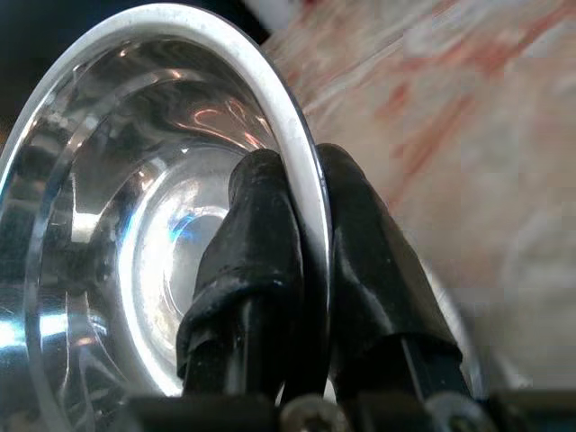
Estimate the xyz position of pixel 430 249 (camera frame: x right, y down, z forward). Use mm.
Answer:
(83, 22, 209)

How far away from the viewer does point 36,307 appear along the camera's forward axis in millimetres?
144

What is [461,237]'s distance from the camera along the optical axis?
20.1cm

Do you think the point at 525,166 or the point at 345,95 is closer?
the point at 525,166

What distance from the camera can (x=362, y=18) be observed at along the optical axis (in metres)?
0.550

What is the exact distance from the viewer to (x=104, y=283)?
0.499ft

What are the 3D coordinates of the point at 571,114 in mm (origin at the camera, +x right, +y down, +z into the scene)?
(161, -55, 204)

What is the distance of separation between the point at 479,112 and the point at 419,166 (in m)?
0.055

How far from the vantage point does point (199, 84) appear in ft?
0.371

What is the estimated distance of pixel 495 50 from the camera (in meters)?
0.286

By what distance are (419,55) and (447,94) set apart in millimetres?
94

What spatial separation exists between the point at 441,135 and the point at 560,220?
113 mm

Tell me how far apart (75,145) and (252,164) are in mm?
100

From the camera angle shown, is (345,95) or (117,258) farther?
(345,95)

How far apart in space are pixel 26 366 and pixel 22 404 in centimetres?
1.3

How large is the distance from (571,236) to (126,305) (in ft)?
0.648

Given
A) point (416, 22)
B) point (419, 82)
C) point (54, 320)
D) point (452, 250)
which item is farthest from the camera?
point (416, 22)

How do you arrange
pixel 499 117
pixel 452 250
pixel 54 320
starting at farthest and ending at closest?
pixel 499 117 → pixel 452 250 → pixel 54 320

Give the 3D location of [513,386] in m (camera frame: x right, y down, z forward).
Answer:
(0.088, 0.068, 0.140)

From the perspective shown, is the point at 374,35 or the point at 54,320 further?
the point at 374,35

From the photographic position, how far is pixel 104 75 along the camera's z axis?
0.118 m

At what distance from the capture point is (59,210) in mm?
147

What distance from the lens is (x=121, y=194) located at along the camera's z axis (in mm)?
150
